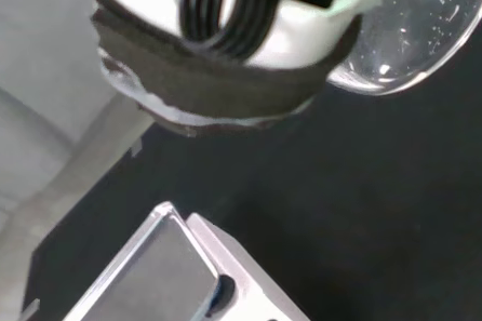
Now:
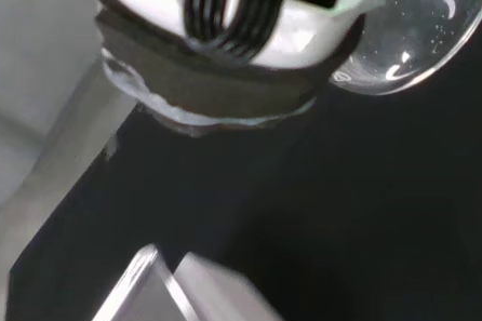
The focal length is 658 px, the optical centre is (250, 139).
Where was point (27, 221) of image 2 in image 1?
[48, 220]
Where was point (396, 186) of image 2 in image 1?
[357, 170]
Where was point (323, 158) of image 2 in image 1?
[308, 152]
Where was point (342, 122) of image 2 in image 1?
[324, 126]
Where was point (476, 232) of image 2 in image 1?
[406, 198]
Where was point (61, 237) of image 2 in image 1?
[84, 222]
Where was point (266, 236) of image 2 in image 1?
[257, 210]
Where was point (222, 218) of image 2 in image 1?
[224, 200]
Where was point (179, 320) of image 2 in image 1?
[185, 249]
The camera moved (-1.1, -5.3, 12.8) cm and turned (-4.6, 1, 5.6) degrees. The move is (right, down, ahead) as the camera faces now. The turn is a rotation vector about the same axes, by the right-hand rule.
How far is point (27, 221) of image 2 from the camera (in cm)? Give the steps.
In image 1: (48, 220)
Lens distortion: small
Corrected for the turn = (48, 220) rotated by (4.6, -1, -5.6) degrees = (43, 187)
Parallax in y = 187 - 221 = -34 px
Pixels from centre = 187 - 139 = 48 px
Depth = (focal length * move down - pixels from centre * move ahead) / parallax = (658 * (-5.3) - 48 * 12.8) / (-34) = (-3487.4 - 614.4) / (-34) = -4101.8 / (-34) = 120.6 cm
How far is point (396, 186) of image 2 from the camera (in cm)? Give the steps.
In image 1: (357, 170)
Lens distortion: small
Corrected for the turn = (357, 170) rotated by (4.6, -1, -5.6) degrees = (345, 107)
Parallax in y = 107 - 186 = -79 px
Pixels from centre = 107 - 139 = -32 px
Depth = (focal length * move down - pixels from centre * move ahead) / parallax = (658 * (-5.3) - (-32) * 12.8) / (-79) = (-3487.4 - (-409.6)) / (-79) = -3077.8 / (-79) = 39.0 cm
